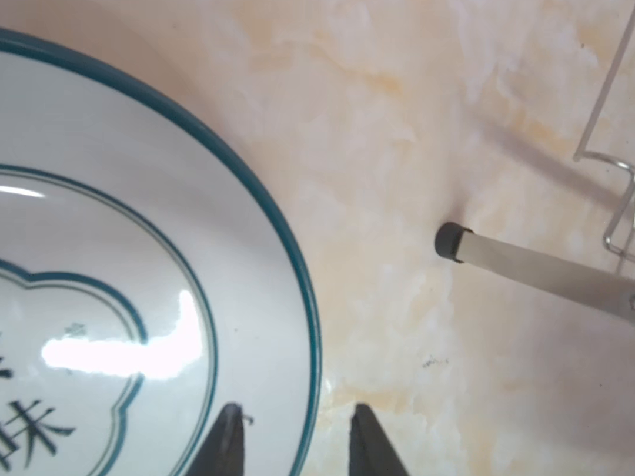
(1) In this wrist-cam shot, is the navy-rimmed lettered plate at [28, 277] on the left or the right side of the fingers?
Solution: left
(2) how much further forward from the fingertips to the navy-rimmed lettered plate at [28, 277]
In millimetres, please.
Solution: 33
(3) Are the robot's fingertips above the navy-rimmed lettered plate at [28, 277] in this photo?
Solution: no
